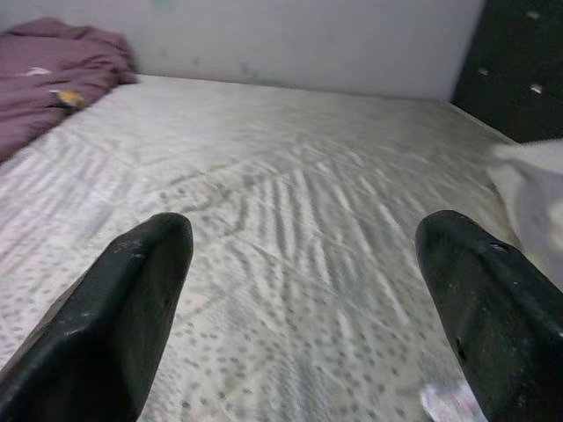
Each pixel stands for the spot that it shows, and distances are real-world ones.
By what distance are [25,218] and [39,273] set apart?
0.138 metres

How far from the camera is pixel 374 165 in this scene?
81.7 centimetres

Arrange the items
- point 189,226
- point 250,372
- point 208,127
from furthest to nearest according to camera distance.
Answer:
point 208,127 > point 250,372 > point 189,226

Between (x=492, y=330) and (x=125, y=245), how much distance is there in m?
0.075

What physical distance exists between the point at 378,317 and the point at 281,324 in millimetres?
118

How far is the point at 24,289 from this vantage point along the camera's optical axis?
0.411 m

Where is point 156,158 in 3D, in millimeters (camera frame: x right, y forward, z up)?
(-260, 729, 110)

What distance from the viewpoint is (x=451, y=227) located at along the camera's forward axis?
0.285ft

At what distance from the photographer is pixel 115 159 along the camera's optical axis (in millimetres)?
711

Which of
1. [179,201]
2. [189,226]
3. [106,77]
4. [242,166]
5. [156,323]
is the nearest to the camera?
[156,323]

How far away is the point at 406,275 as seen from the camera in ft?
1.635

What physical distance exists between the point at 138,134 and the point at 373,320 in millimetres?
672

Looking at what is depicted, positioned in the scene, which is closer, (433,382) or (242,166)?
(433,382)

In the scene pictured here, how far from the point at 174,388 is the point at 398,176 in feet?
2.048

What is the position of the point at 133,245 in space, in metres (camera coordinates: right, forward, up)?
(-0.032, 0.075, -0.007)

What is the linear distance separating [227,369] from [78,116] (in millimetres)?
801

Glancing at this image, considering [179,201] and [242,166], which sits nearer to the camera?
[179,201]

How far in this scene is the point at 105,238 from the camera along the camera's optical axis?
1.645 feet

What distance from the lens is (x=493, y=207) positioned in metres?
0.711

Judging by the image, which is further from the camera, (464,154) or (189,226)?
(464,154)

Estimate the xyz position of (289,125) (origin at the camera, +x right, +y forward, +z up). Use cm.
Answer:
(1.8, 98.7, 24.0)

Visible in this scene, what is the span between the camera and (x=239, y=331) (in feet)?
1.282

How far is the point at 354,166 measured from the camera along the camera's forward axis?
79.9 centimetres
